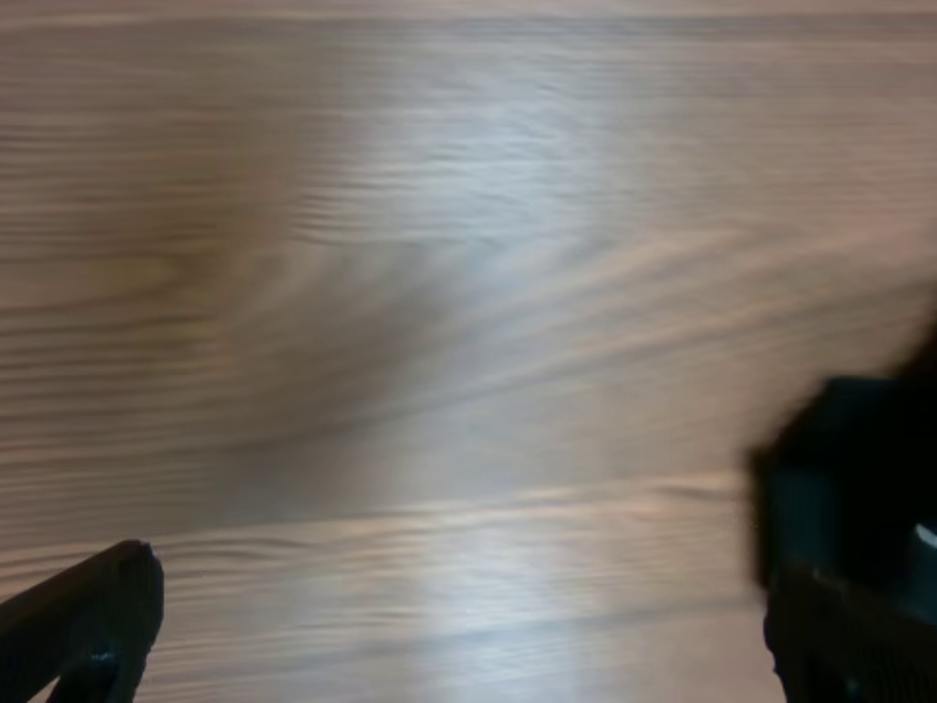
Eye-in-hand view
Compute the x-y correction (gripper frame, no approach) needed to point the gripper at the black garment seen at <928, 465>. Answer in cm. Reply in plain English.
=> To center the black garment seen at <928, 465> on the tool axis, the gripper moves 22.3 cm to the right and 11.1 cm down.
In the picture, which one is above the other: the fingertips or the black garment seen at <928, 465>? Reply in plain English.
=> The black garment seen at <928, 465> appears above the fingertips in the picture.
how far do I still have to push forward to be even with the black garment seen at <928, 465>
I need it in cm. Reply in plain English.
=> Measured along the approach axis, the fingertips are short of the black garment seen at <928, 465> by 18.0 cm.
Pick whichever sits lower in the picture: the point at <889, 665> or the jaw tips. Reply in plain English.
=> The point at <889, 665> is lower in the picture.
